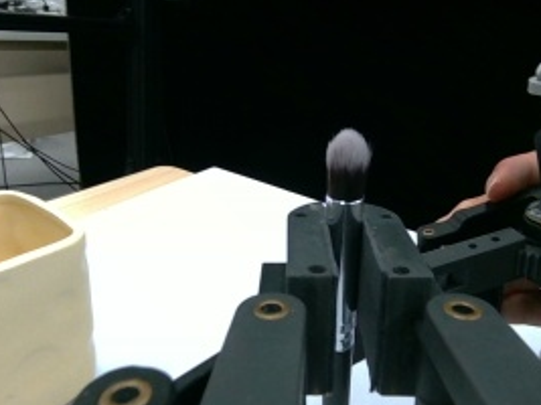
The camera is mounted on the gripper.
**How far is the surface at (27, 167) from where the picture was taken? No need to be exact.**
2.2 m

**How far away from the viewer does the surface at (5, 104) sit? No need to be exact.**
1.6 m

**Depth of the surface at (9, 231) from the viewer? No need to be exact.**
0.3 m

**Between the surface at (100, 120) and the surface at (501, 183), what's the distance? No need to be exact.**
1.4 m

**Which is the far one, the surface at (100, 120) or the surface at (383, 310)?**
The surface at (100, 120)

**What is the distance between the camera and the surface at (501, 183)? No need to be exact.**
0.2 m

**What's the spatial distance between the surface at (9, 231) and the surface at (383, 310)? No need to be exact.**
0.3 m

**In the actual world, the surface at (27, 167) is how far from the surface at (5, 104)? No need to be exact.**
0.7 m

